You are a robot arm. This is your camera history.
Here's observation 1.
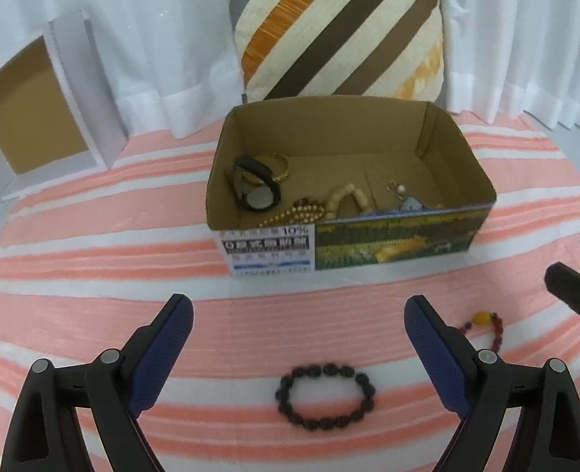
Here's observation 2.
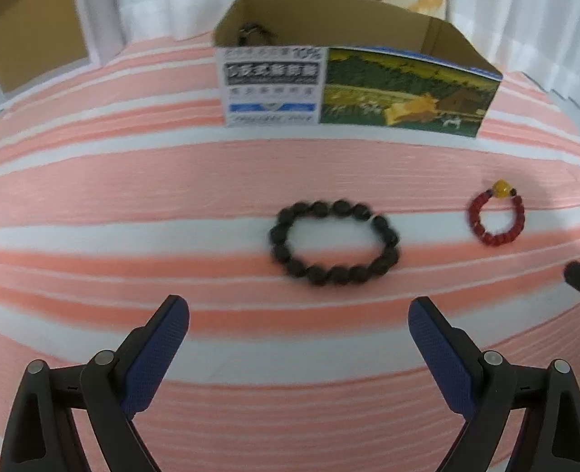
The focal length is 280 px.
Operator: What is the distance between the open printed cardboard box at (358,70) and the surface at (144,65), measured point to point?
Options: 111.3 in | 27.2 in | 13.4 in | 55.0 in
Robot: 13.4 in
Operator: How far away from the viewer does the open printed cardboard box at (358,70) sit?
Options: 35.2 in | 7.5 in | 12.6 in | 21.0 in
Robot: 7.5 in
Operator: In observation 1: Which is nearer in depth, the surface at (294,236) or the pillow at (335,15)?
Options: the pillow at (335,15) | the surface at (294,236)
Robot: the surface at (294,236)
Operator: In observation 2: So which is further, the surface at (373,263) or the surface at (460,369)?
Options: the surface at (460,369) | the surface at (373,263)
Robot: the surface at (373,263)
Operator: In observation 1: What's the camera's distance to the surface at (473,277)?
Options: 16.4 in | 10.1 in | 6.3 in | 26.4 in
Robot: 10.1 in
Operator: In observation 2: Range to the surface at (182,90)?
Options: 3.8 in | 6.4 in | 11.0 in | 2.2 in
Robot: 11.0 in
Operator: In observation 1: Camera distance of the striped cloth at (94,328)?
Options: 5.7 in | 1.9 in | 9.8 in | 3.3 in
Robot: 9.8 in
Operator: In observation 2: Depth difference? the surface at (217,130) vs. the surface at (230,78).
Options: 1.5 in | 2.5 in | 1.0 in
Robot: 1.5 in
